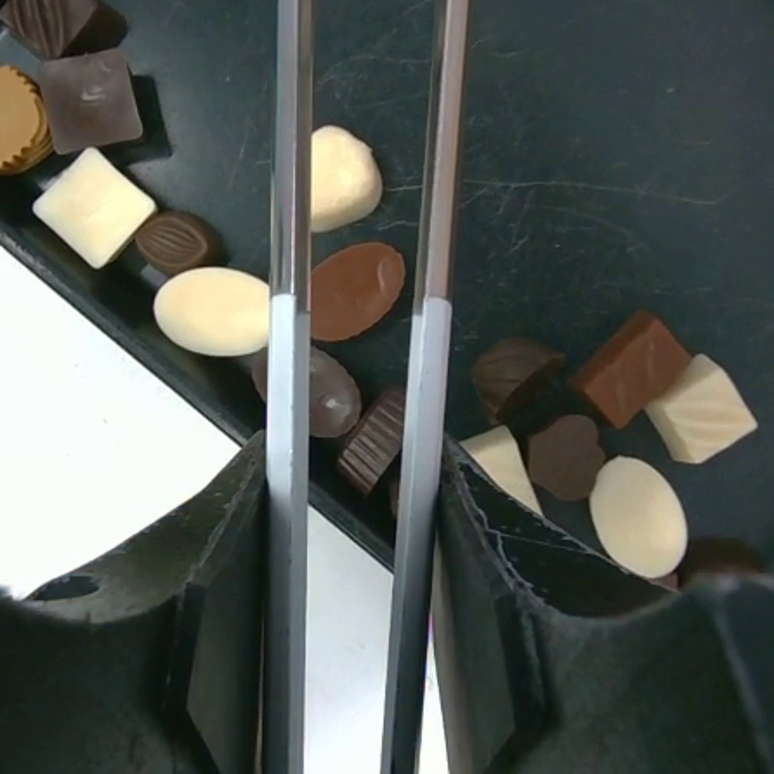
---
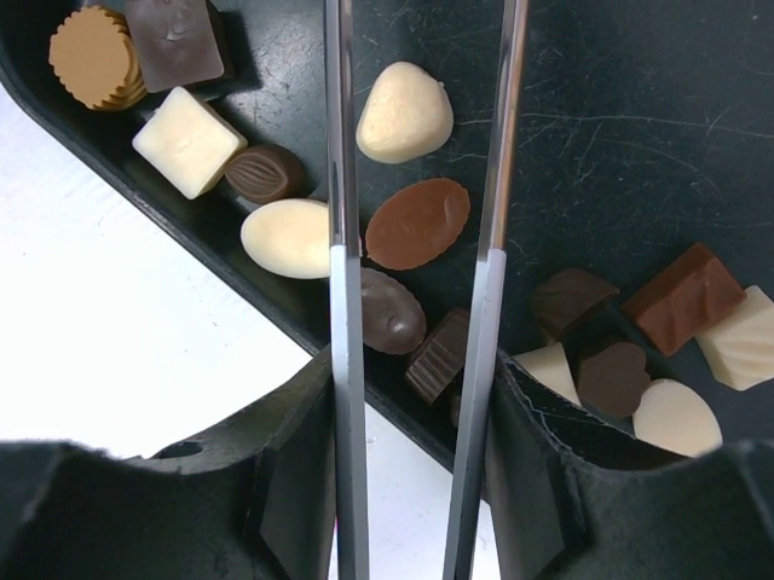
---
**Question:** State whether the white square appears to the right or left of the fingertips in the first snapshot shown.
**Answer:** left

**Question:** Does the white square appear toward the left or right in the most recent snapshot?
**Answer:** left

